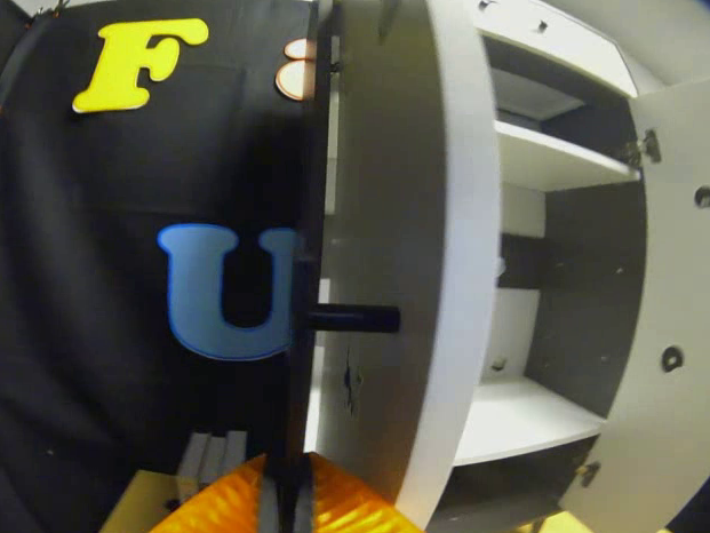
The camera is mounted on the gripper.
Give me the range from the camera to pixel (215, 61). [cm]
55.2 centimetres
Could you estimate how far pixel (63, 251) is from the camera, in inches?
19.3 inches
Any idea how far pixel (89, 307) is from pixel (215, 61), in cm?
55.7 centimetres
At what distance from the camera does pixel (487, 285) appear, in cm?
8.5 centimetres
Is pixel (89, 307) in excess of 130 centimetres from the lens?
No
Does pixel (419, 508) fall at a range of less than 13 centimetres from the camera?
Yes
